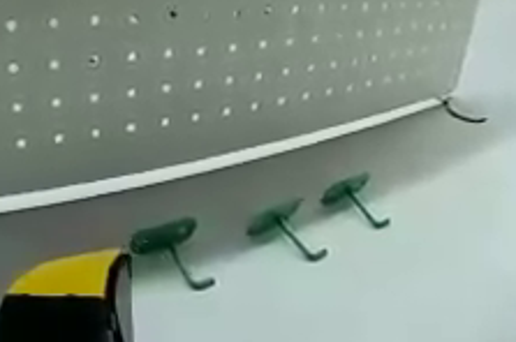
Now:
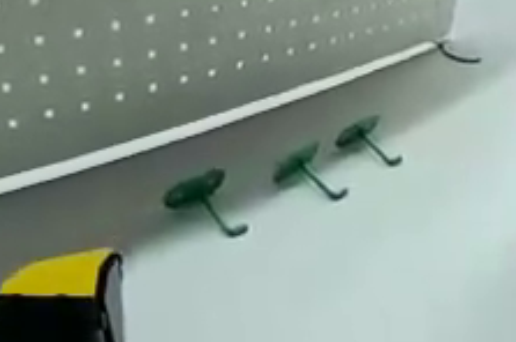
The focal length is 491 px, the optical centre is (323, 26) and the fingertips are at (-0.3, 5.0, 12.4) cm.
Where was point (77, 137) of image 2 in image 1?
[76, 165]
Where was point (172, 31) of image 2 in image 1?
[188, 67]
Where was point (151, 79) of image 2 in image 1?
[163, 114]
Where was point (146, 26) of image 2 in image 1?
[164, 60]
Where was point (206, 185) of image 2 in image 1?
[176, 234]
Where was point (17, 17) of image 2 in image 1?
[30, 39]
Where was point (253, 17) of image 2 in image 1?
[270, 59]
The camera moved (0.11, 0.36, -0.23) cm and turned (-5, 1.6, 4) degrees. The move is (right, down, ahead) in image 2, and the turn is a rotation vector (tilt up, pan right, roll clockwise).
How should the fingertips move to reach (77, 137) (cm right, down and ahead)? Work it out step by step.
Same point in image 1: (76, 165)
Lens distortion: too large to triangulate
Estimated depth ≈ 29.7 cm
Right of the camera ≈ -16.7 cm
Down from the camera ≈ 7.5 cm
From the fingertips = (right, down, depth) − fingertips = (-16.7, 7.5, 29.7) − (-0.3, 5.0, 12.4) = (-16.4, 2.5, 17.3) cm
Between the fingers? no
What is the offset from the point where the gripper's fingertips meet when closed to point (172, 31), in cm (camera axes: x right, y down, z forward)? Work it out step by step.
Same point in image 1: (188, 67)
Lens distortion: small
Without the rotation = (188, 67) rotated by (5, -1.6, -4) degrees = (175, 34)
Shift in x = 175 − 172 = 3 px, too small to triangulate
Estimated depth ≈ 32.6 cm
Right of the camera ≈ -10.4 cm
Down from the camera ≈ 0.3 cm
From the fingertips = (right, down, depth) − fingertips = (-10.4, 0.3, 32.6) − (-0.3, 5.0, 12.4) = (-10.1, -4.7, 20.2) cm
Between the fingers? no
